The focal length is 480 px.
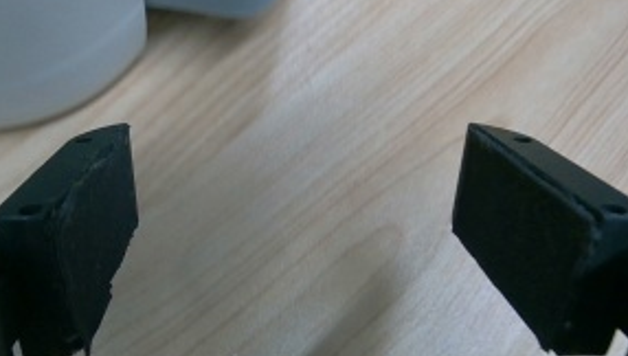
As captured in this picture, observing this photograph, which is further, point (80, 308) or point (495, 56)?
point (495, 56)

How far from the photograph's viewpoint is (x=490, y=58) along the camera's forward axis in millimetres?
162

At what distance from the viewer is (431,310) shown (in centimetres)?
12.3

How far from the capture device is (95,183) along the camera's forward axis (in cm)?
7.9

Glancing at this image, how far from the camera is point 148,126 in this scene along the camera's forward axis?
0.131 m

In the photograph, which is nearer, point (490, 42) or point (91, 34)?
point (91, 34)

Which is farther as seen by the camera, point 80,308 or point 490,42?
point 490,42

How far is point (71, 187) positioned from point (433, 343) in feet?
0.297

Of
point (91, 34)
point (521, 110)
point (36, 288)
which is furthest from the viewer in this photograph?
point (521, 110)

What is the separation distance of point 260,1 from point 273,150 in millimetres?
40

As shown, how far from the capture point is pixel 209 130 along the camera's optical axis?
134 mm

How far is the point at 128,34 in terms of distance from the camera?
120mm

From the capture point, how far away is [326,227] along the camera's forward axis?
12.8 centimetres

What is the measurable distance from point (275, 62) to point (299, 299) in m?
0.073

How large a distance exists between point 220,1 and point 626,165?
128 millimetres

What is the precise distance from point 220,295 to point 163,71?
0.070 metres

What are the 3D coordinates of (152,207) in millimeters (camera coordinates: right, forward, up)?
(-43, 122, -8)

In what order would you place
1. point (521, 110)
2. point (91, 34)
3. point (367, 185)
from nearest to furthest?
point (91, 34), point (367, 185), point (521, 110)

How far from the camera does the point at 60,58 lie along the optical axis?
10.8cm

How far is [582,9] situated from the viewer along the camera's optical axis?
0.179 meters

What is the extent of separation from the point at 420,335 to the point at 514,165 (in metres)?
0.052

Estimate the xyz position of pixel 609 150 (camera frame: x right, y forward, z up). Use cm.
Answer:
(8.9, 15.4, 0.8)

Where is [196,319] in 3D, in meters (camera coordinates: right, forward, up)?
(-0.028, 0.112, -0.034)
